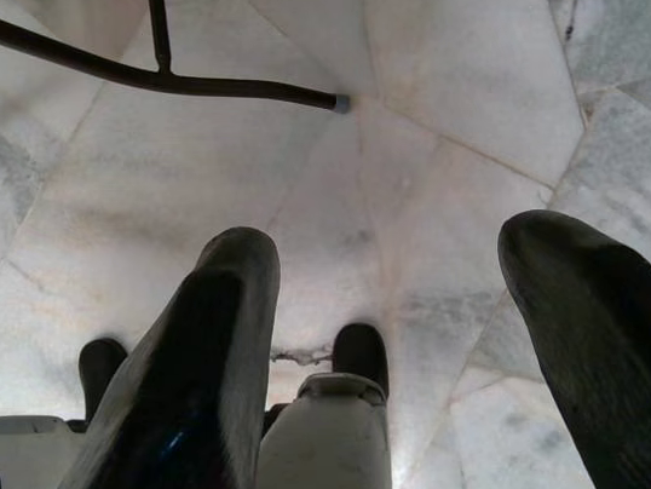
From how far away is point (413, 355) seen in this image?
628 millimetres

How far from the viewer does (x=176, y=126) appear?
678 millimetres

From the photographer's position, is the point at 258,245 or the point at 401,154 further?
the point at 401,154

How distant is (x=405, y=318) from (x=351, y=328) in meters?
0.071

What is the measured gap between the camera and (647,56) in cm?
61.7

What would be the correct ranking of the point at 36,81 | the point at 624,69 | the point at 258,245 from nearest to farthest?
the point at 258,245 < the point at 624,69 < the point at 36,81

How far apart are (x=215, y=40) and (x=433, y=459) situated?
632 mm

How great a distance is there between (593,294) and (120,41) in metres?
0.771

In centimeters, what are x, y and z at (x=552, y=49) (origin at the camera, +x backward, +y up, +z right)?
(-63.1, 26.0, 30.3)

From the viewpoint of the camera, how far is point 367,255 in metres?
0.641

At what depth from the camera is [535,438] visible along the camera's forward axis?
0.607 metres

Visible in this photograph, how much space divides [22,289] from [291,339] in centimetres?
38.4

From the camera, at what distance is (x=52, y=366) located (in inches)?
26.75

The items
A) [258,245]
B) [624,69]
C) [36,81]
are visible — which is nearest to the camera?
[258,245]

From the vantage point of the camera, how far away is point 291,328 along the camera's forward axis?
25.62 inches

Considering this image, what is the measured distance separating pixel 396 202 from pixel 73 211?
44.8 centimetres

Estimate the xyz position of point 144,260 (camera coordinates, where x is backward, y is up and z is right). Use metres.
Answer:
(-0.671, -0.022, -0.245)

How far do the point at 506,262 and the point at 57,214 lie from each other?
72.2 cm

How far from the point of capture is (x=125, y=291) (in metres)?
0.672

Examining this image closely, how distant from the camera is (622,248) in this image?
0.247 ft

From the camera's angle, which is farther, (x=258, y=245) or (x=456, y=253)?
(x=456, y=253)

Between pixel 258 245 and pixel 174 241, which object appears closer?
pixel 258 245

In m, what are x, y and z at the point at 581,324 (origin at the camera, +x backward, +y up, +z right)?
(-0.072, -0.012, 0.038)
